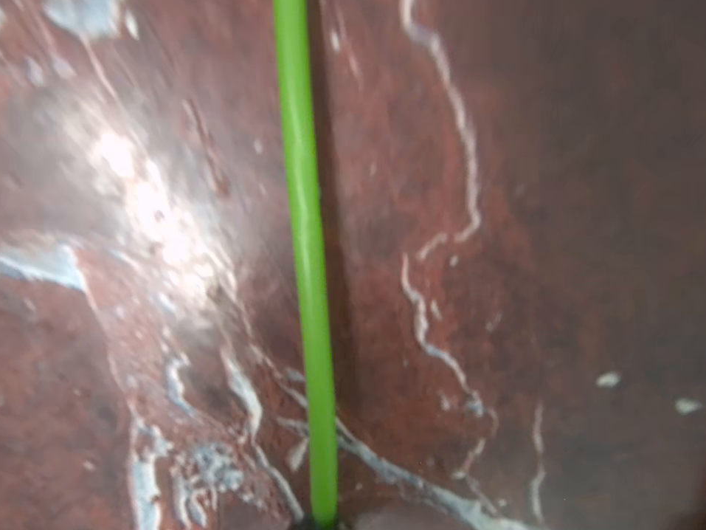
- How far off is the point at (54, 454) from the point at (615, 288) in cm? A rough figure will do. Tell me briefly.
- 11 cm
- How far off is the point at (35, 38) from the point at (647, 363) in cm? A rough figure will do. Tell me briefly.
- 12 cm
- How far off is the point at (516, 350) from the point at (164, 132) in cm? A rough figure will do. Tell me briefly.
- 7 cm
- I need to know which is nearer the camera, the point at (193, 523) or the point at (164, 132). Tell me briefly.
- The point at (164, 132), by the look of it.
